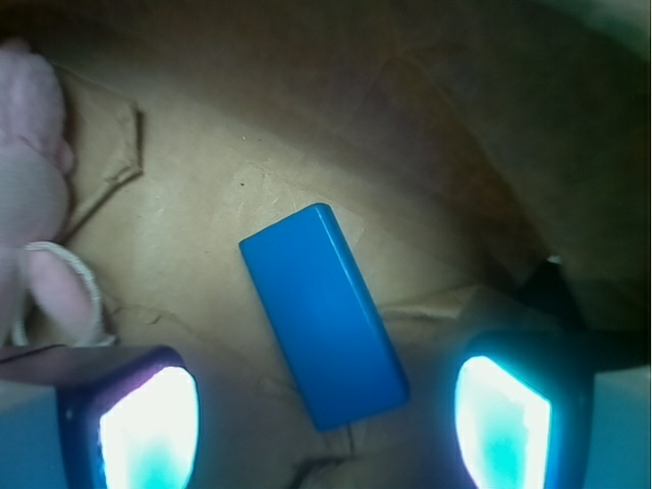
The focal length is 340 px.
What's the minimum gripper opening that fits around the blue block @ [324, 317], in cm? 3.0 centimeters
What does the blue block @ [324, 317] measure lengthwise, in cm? 6.3 centimeters
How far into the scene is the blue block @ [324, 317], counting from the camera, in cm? 9.9 centimeters
